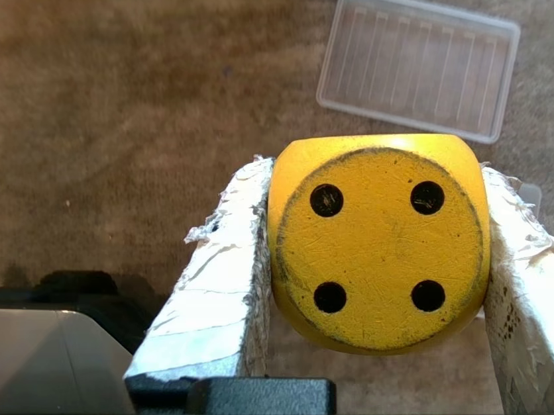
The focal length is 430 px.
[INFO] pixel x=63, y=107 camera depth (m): 0.68
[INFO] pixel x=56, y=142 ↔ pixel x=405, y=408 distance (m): 0.64
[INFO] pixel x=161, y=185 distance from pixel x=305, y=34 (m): 0.31
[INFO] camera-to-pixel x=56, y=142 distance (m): 0.68
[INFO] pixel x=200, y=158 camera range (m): 0.65
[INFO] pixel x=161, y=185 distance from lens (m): 0.66
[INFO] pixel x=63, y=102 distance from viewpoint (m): 0.68
